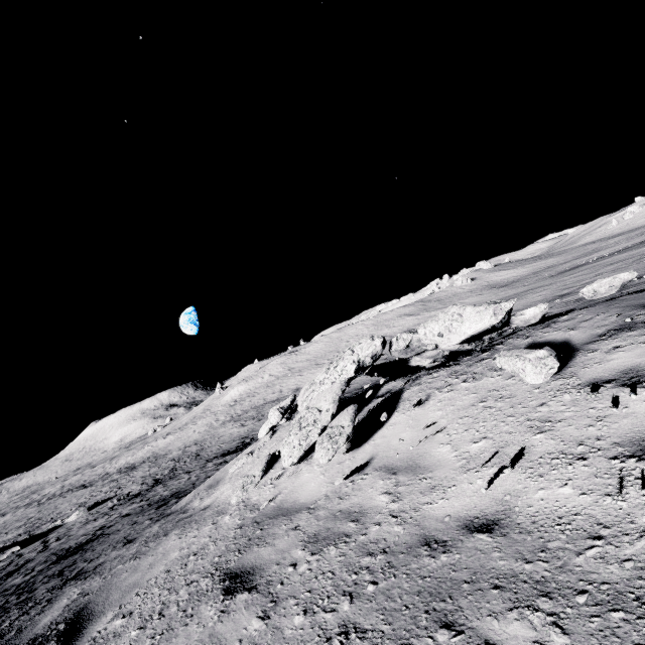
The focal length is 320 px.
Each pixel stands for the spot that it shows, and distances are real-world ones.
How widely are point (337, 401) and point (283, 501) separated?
6.47 feet

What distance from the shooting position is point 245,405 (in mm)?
61375

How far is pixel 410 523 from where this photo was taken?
9.16 feet

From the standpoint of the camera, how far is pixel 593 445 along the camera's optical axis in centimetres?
253

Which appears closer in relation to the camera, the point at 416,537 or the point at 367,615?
the point at 367,615

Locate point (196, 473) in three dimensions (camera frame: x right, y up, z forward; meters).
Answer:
(-8.63, -10.28, 22.00)

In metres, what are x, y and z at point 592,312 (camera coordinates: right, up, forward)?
(4.05, 0.14, 4.84)

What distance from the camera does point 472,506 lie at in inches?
103

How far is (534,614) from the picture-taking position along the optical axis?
162cm

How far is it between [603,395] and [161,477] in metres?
37.0

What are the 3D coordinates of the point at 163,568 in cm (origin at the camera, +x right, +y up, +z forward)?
(-204, -317, 414)

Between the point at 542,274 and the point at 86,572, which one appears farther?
the point at 542,274

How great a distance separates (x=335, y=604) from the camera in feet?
7.35

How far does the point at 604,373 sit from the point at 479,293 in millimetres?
74039

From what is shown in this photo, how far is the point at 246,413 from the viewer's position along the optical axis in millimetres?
53406

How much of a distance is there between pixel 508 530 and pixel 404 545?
2.55 ft

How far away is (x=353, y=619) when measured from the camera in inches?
80.7

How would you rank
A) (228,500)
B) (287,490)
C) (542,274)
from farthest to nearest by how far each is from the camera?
(542,274)
(228,500)
(287,490)

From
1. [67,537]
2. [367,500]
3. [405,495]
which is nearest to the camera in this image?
[405,495]

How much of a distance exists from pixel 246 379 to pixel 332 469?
253ft

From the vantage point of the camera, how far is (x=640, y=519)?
1.86m

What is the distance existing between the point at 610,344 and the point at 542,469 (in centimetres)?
219

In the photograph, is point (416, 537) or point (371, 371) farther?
point (371, 371)
